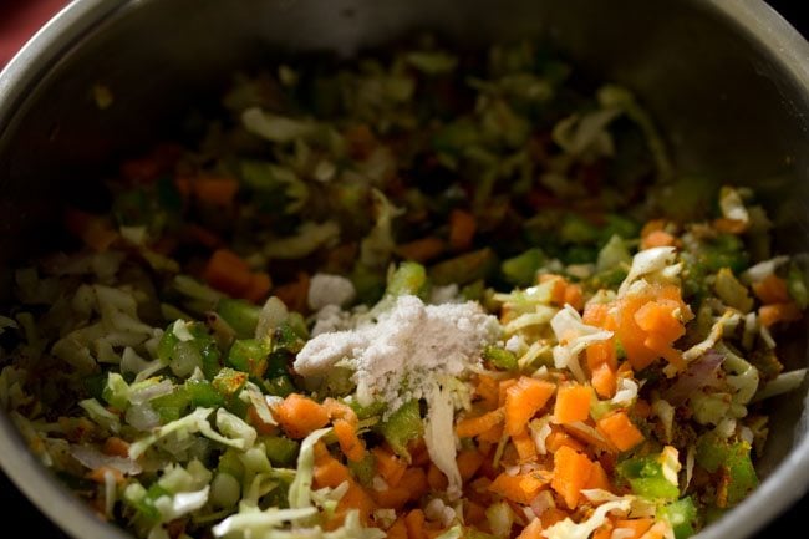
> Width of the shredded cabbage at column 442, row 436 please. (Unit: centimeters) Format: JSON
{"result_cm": 0.6}
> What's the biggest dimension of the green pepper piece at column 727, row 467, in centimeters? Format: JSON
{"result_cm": 1.5}
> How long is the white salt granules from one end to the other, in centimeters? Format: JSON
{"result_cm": 4.3}
